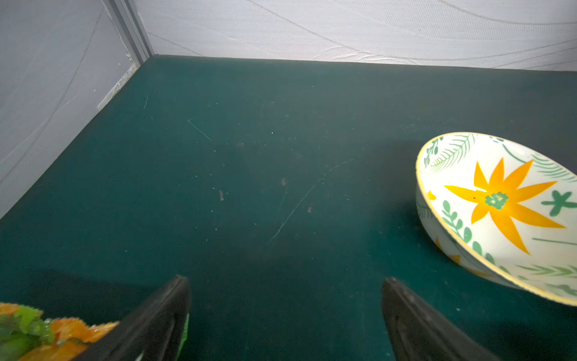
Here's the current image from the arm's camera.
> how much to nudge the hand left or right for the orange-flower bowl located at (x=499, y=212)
right by 0.185 m
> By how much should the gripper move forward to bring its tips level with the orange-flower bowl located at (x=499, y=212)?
0.079 m
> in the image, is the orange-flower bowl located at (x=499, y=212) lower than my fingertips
no
